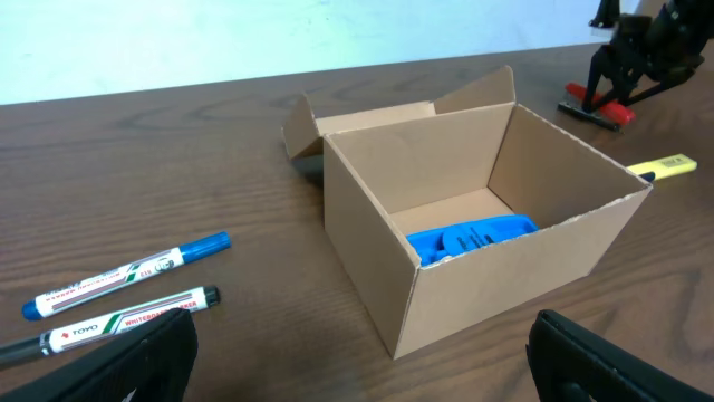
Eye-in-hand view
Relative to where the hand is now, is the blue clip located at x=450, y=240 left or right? That's right.
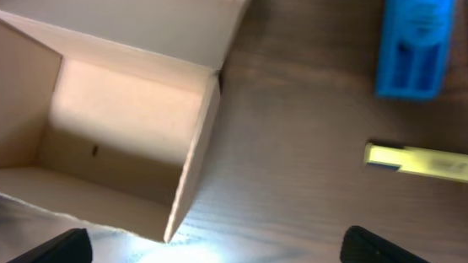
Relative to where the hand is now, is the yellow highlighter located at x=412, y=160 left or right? That's right.
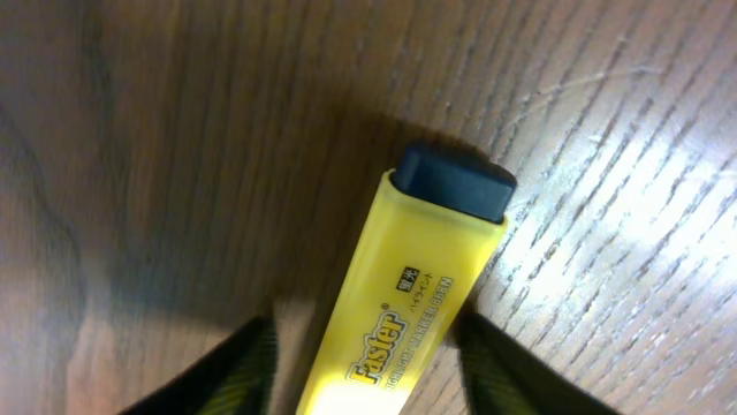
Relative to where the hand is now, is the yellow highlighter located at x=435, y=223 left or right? That's right.
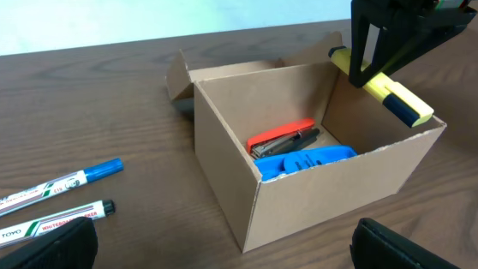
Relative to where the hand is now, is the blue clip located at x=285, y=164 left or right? That's right.
